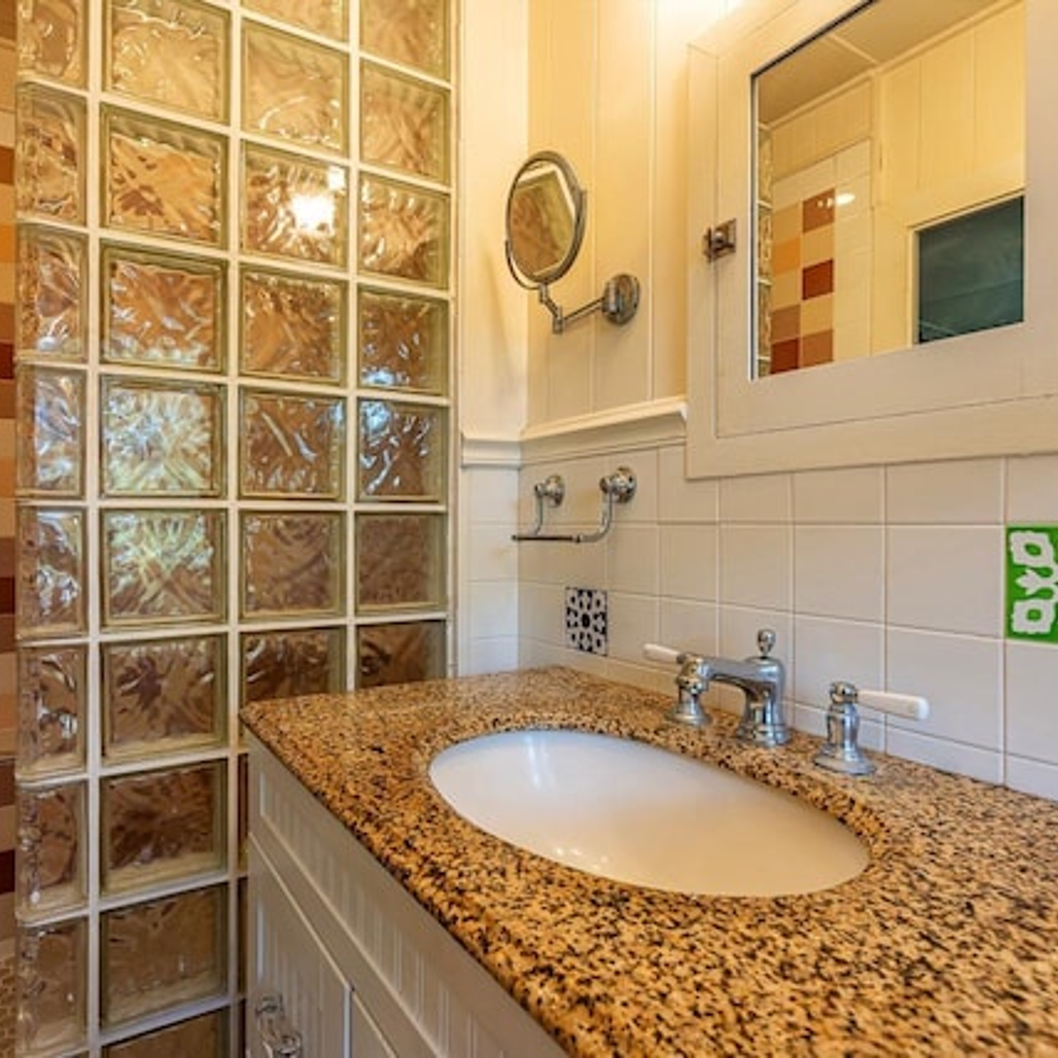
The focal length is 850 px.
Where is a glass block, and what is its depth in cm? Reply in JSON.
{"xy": [50, 848], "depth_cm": 108.7}
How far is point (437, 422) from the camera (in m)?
1.36
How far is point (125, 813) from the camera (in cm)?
112.7
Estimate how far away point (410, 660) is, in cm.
133.8
